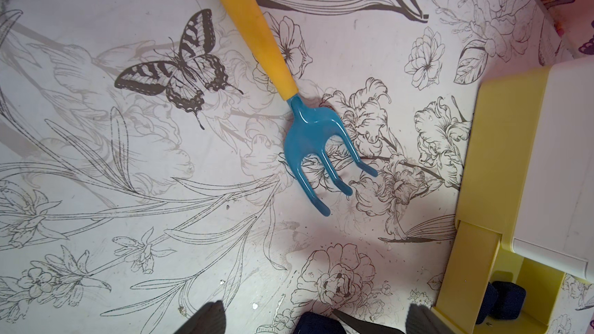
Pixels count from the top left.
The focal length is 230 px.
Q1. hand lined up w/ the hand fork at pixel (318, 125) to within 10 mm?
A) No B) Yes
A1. A) No

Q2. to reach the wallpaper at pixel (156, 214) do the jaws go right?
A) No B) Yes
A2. A) No

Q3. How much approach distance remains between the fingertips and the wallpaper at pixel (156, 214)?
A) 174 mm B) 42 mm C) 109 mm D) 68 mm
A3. C) 109 mm

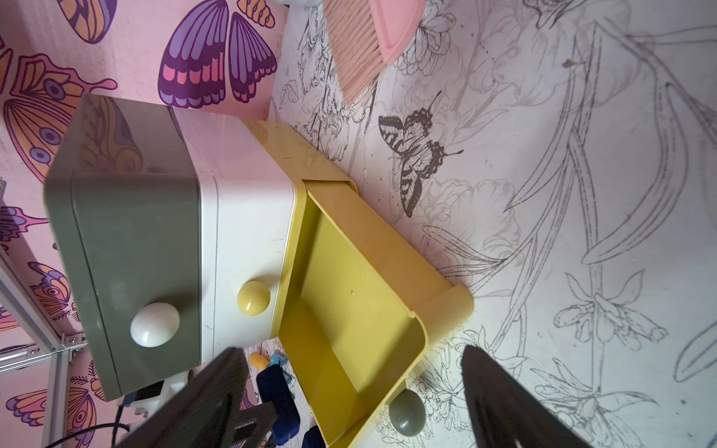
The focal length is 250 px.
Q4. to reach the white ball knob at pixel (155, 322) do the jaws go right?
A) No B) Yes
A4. A) No

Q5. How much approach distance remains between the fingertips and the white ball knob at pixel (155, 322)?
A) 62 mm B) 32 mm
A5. A) 62 mm

